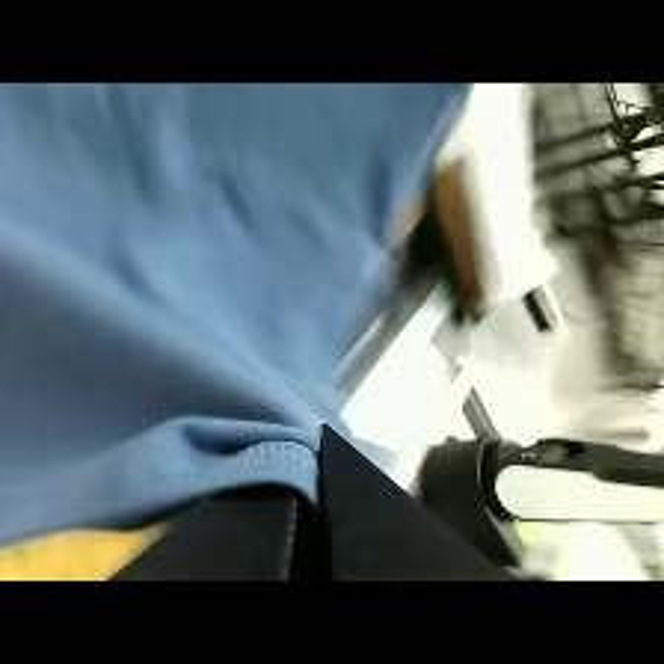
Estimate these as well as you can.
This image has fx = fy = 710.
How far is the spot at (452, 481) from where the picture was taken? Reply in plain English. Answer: Measured from the camera, the spot at (452, 481) is 73 cm away.
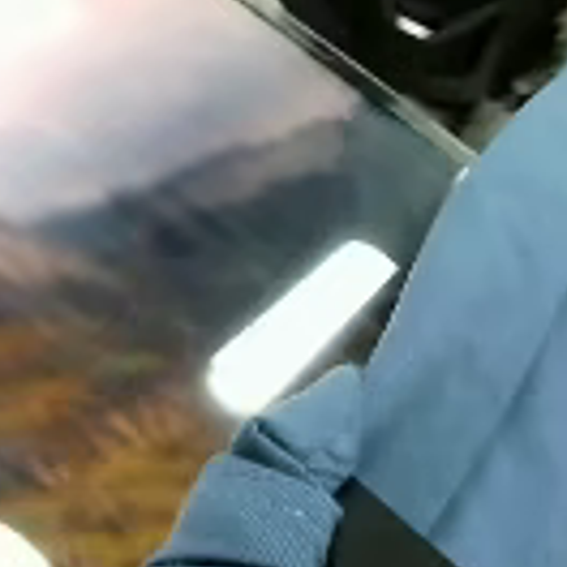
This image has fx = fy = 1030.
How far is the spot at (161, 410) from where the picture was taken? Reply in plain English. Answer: Measured from the camera, the spot at (161, 410) is 77 cm away.
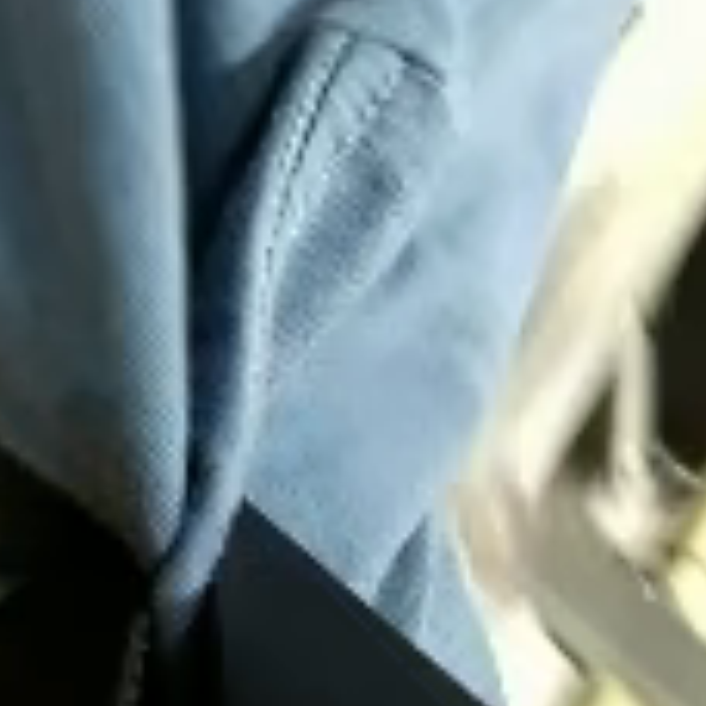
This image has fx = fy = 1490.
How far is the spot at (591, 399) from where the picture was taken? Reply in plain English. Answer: Measured from the camera, the spot at (591, 399) is 60 cm away.
